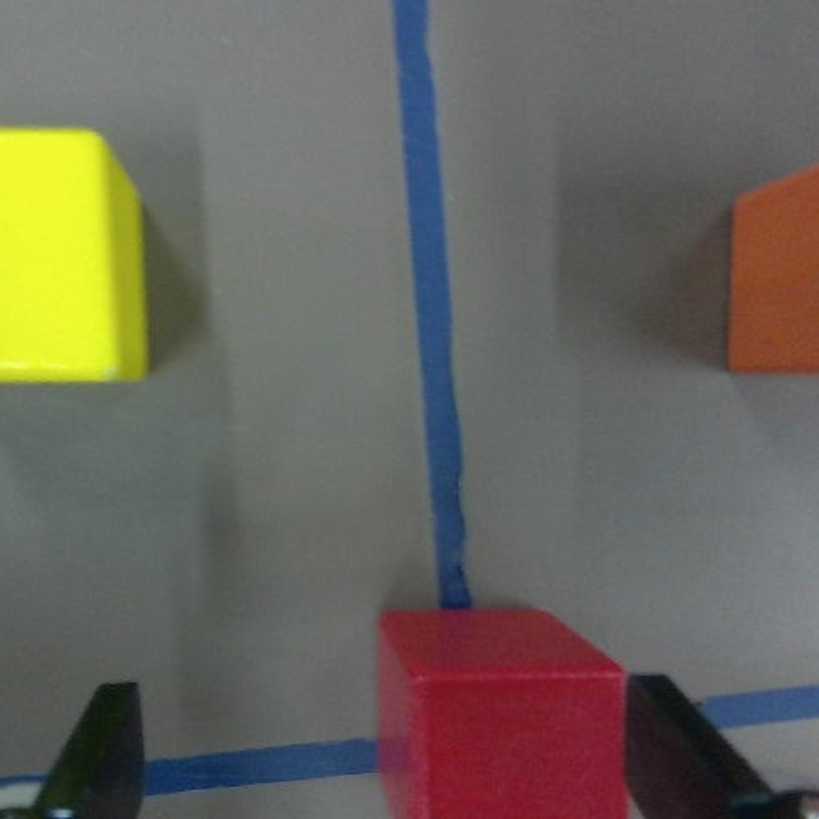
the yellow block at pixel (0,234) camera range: 15.5 centimetres
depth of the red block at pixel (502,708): 17.3 centimetres
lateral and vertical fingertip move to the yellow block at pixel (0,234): left by 7.4 centimetres; up by 9.2 centimetres
